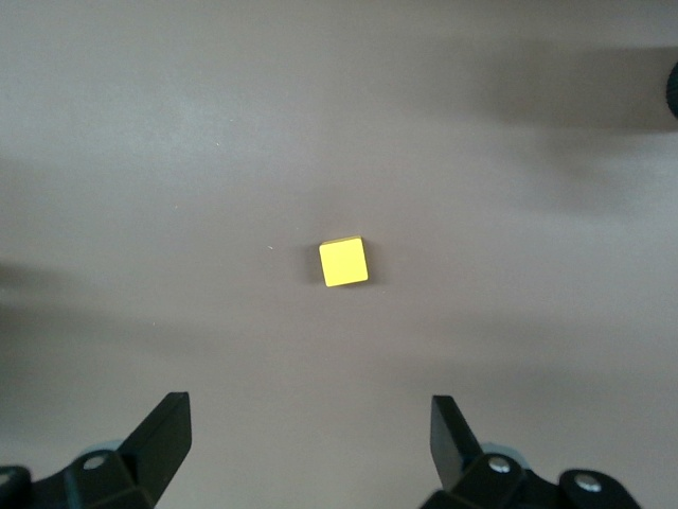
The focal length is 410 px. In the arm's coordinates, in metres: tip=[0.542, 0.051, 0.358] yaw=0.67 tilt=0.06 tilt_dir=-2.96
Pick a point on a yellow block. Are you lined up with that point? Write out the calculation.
Yellow block: at (344, 263)
Spot straight below the gripper: (343, 283)
Error right in the picture ≈ 0.001 m
Error up in the picture ≈ 0.024 m
Picture right, in the arm's axes = (cos(yaw), sin(yaw)) = (cos(0.67), sin(0.67)) = (0.784, 0.621)
Picture up, in the arm's axes = (-sin(yaw), cos(yaw)) = (-0.621, 0.784)
Move = error right * picture right + error up * picture up = 0.001 * (0.784, 0.621) + 0.024 * (-0.621, 0.784) = (-0.014, 0.019) m
New position = tip + move = (0.542, 0.051) + (-0.014, 0.019) = (0.528, 0.070) m
Length of the move = sqrt((-0.014)^2 + 0.019^2) = 0.024 m
Lined up (within 0.02 m)? 0.024 >= 0.02, so no
